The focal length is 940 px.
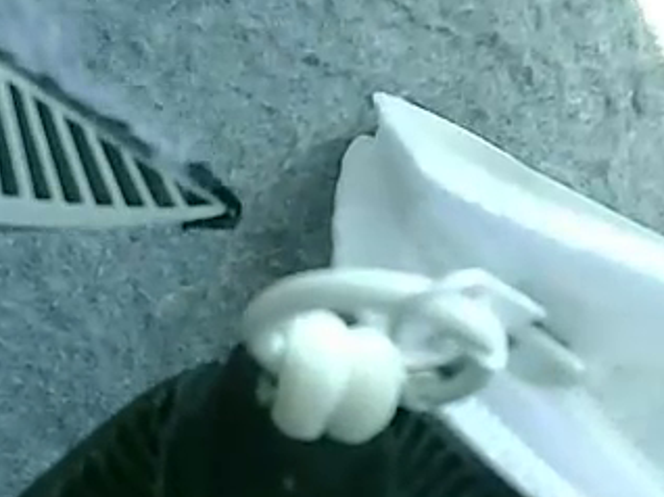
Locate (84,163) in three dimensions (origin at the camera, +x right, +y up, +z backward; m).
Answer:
(-0.029, 0.010, -0.111)

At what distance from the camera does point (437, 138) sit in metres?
0.29

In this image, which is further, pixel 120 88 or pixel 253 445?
pixel 120 88

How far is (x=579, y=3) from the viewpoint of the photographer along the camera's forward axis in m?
0.31

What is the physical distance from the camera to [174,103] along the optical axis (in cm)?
27.8

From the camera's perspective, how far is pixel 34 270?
267 millimetres

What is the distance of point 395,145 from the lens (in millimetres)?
277

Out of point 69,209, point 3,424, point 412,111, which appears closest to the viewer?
point 69,209

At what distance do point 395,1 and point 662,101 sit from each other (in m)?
0.10

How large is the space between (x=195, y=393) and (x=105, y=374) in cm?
15.5

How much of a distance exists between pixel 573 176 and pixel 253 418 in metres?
0.21

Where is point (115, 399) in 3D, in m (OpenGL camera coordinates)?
(-0.061, -0.043, -0.269)

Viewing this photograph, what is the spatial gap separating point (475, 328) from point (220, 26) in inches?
7.54

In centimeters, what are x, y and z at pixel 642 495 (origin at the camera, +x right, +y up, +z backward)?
(9.1, -7.3, -28.0)

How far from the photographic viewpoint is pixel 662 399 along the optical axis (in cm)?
28.1

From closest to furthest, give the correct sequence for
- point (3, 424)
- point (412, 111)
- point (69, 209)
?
point (69, 209) → point (3, 424) → point (412, 111)

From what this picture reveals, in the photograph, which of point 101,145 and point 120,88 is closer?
point 101,145

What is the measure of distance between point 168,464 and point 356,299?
0.03 meters

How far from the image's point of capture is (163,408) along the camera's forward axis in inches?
4.73

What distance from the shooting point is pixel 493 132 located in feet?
0.98

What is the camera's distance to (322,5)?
289 mm

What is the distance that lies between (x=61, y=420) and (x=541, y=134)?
0.557ft
